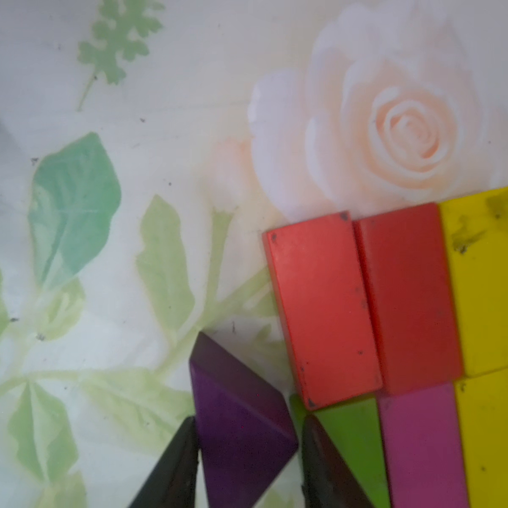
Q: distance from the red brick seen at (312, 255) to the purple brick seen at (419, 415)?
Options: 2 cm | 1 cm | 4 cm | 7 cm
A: 7 cm
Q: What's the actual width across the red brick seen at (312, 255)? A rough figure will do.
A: 3 cm
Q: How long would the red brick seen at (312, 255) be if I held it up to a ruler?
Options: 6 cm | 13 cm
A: 6 cm
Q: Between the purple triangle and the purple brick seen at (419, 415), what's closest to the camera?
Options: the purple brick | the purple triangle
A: the purple triangle
